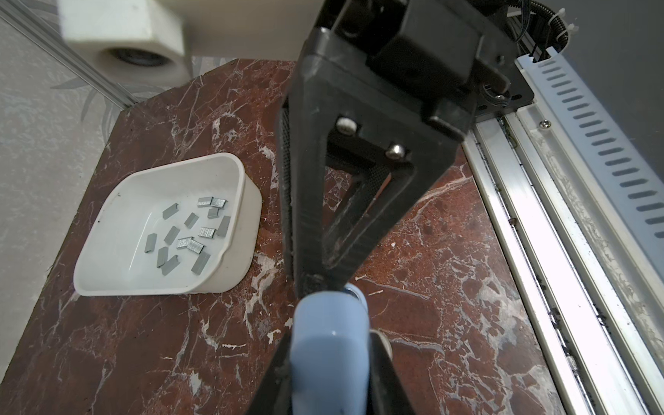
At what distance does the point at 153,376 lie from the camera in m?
0.31

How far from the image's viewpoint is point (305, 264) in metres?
0.10

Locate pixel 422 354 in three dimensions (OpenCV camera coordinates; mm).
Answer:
(79, 121, 225)

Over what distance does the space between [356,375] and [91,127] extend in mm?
831

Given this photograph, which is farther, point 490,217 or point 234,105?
point 234,105

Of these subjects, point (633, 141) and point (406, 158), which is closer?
point (406, 158)

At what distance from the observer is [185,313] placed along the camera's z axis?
0.33 m

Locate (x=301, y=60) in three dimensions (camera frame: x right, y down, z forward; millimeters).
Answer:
(-10, -47, 86)

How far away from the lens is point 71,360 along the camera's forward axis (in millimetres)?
362

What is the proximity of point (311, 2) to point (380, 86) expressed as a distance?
3.8 cm

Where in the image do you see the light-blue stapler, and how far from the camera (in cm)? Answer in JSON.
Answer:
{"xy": [325, 372], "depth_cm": 7.2}

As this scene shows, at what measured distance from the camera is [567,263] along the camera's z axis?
0.710 ft

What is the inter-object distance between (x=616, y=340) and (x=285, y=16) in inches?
11.59

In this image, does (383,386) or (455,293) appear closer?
(383,386)

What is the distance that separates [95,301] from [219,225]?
235mm

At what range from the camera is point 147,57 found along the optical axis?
87 millimetres

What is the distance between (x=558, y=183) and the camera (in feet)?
0.79

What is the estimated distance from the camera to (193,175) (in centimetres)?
36.6
